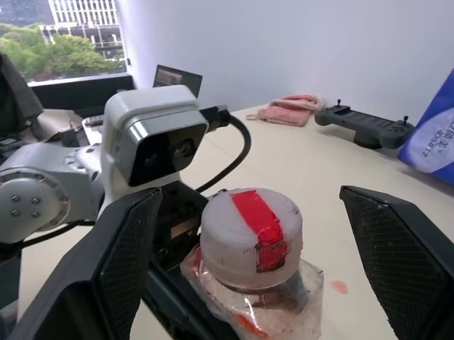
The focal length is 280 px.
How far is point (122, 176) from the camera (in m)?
0.142
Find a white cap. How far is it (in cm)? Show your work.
Pixel: (246, 260)
Edges: (201, 238), (301, 238)
Size in the image = 301 - 201 = 100 px
True size ≈ 3.4 cm
Distance = focal length · true size / size in the image = 280 · 3.4 / 100 = 9.5 cm
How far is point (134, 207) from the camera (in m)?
0.078
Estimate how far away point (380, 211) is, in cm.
7.9
